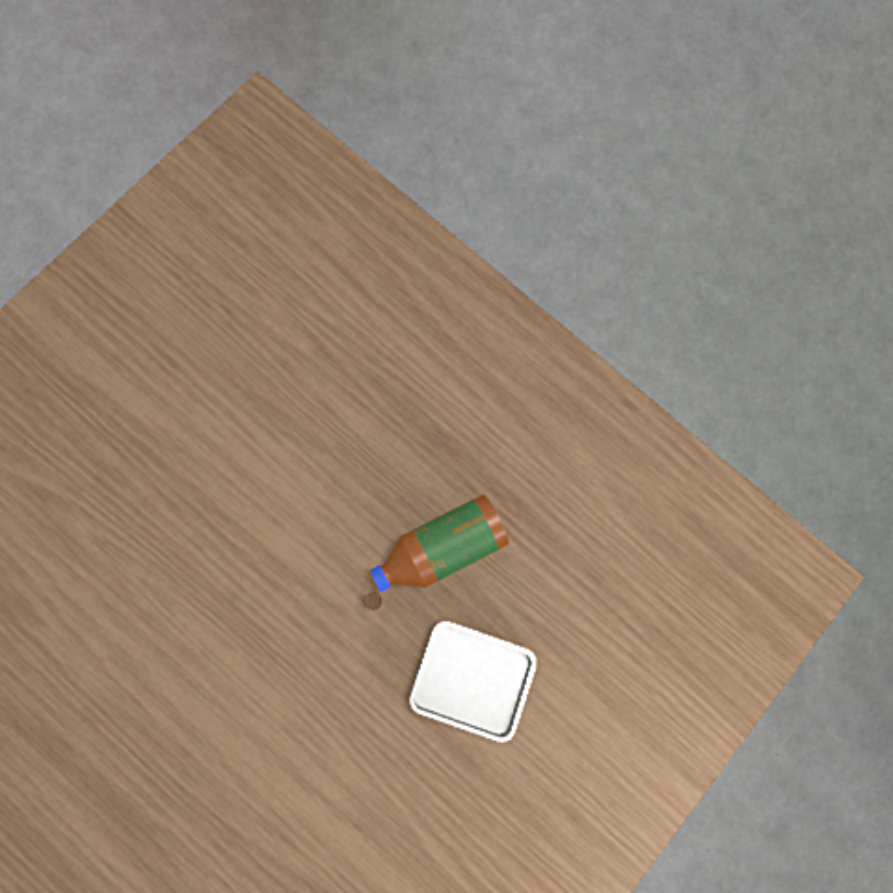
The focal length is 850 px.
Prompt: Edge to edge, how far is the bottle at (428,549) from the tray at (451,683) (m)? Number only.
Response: 0.05

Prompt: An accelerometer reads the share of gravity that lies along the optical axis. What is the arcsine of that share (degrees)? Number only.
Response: 78

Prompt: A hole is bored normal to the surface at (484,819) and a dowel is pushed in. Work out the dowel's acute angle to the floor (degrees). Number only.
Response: 90

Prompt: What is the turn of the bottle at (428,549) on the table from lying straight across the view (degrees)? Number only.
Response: 27

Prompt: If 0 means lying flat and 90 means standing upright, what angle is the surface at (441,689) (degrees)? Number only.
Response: 0

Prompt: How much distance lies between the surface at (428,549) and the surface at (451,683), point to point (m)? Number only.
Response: 0.17

